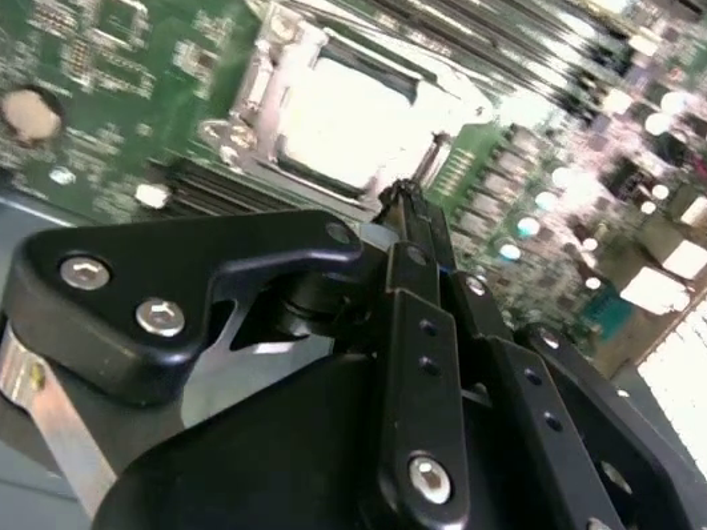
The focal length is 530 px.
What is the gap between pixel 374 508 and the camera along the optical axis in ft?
0.207

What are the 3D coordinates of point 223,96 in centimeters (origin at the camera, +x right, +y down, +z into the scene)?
(-5.2, -6.8, 21.2)

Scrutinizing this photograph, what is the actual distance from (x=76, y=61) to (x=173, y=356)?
18.3 centimetres

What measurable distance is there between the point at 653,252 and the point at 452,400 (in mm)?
188

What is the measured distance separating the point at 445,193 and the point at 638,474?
0.511 feet

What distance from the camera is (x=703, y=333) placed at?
21.0 cm

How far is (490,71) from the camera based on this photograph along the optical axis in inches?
8.00

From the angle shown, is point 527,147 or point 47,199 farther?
point 47,199

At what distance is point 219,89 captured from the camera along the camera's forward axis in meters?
0.210

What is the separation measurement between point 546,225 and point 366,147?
93 millimetres

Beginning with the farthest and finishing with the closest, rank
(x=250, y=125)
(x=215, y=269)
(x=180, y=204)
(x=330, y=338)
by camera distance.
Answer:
(x=180, y=204)
(x=250, y=125)
(x=330, y=338)
(x=215, y=269)

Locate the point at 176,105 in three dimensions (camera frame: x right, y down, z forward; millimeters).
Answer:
(-72, -64, 214)

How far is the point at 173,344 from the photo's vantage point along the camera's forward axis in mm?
72

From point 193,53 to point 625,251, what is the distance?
204 mm

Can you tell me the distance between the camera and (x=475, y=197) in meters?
0.226

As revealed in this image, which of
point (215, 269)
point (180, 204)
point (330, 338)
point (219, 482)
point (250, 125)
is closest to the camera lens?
point (219, 482)

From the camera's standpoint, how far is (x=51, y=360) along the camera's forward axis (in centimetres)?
7.5

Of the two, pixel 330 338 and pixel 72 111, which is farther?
pixel 72 111

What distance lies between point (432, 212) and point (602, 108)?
0.091 m

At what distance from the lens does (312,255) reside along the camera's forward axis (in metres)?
0.105

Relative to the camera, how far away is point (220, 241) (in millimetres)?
95

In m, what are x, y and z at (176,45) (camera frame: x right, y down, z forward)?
(-0.068, -0.084, 0.202)

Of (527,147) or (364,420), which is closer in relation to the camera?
(364,420)
